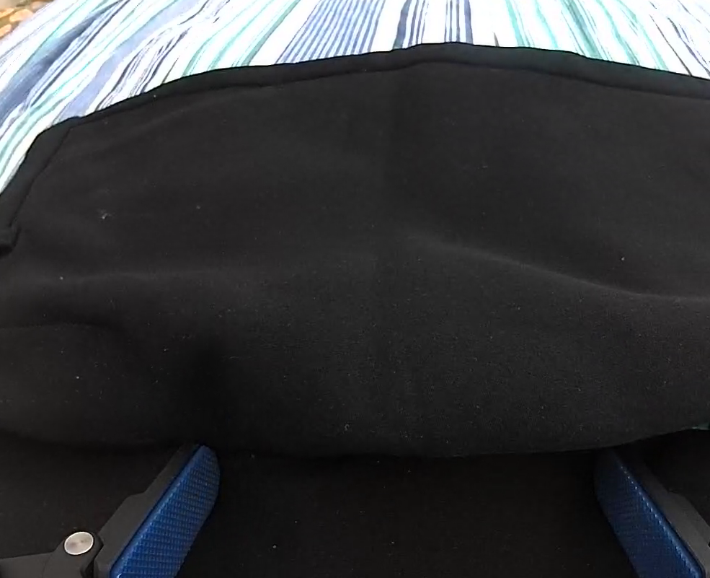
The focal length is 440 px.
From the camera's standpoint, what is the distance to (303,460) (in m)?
0.106

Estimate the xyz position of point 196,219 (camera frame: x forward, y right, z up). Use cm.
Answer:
(15.5, -5.8, 2.6)

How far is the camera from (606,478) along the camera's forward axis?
87mm

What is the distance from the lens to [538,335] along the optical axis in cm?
9.6

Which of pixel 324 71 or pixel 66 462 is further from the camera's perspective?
pixel 324 71

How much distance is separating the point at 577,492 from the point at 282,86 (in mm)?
206

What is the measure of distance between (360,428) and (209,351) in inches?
1.73

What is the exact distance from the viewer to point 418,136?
161 mm

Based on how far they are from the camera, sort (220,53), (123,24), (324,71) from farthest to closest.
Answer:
(123,24) > (220,53) > (324,71)

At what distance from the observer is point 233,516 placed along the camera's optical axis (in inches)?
3.96

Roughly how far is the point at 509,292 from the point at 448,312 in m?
0.017

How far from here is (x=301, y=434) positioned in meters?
0.099

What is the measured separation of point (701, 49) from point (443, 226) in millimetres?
261

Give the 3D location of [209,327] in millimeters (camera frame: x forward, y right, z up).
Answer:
(111, -38, -9)

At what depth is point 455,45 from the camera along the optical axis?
0.658 ft

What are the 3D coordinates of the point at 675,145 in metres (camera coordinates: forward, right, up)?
(0.144, 0.132, 0.064)

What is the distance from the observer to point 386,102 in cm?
17.8

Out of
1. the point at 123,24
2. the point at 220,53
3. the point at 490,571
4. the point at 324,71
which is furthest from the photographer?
the point at 123,24

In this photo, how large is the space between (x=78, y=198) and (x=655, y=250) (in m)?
0.237

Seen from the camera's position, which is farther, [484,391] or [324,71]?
[324,71]

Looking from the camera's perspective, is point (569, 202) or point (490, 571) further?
point (569, 202)

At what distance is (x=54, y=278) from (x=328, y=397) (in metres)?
0.124

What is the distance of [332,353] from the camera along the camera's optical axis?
4.07 inches
